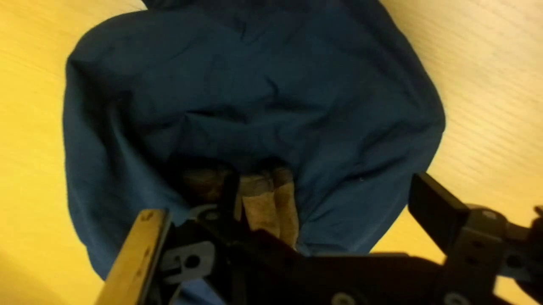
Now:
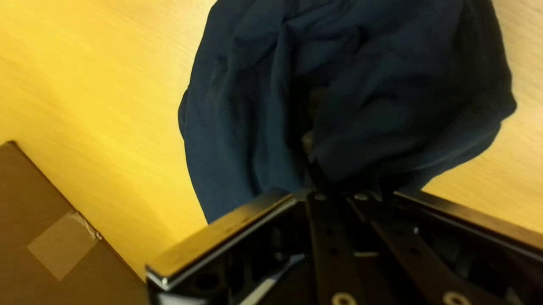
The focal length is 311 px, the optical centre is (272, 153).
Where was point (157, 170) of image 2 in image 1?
[43, 256]
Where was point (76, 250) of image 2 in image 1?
out of view
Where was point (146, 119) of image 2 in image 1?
[21, 215]
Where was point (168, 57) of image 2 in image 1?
[29, 166]
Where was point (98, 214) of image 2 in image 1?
out of view
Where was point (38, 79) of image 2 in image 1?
out of view
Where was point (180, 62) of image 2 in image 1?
[41, 170]
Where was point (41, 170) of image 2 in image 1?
out of view
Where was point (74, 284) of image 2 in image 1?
out of view
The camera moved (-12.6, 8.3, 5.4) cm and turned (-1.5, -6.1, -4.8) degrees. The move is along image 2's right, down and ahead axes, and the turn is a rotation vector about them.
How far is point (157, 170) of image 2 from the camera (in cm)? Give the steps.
Match in image 1: (43, 256)
Lens distortion: small
Without the rotation = (43, 256) rotated by (1.5, 6.1, 4.8) degrees = (85, 224)
Disparity in x = 85 - 157 = -72 px
Pixels from centre = 85 - 272 = -187 px
Depth = (focal length * move right - pixels from centre * move ahead) / disparity = (311 * (-12.6) - (-187) * 5.4) / (-72) = (-3918.6 - (-1009.8)) / (-72) = -2908.8 / (-72) = 40.4 cm
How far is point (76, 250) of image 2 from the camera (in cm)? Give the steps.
Match in image 1: out of view, so can't triangulate
Estimated depth ≈ 46.4 cm
